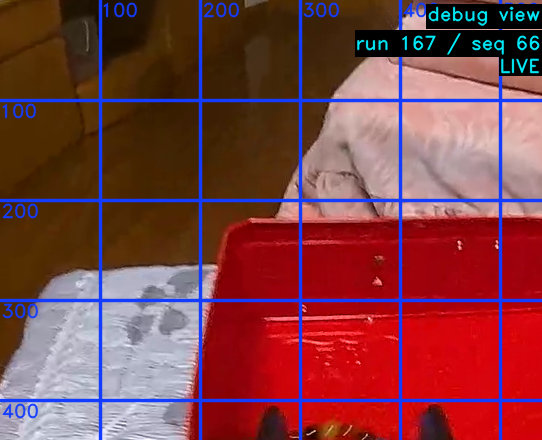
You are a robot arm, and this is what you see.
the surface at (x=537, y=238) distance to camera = 21 cm
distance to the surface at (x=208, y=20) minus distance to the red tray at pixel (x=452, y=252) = 202 cm
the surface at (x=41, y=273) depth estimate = 111 cm
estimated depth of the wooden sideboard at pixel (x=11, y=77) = 129 cm
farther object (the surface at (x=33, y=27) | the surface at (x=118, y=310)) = the surface at (x=33, y=27)
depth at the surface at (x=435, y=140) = 59 cm
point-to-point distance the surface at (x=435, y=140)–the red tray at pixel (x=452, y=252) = 41 cm
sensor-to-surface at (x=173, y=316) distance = 26 cm
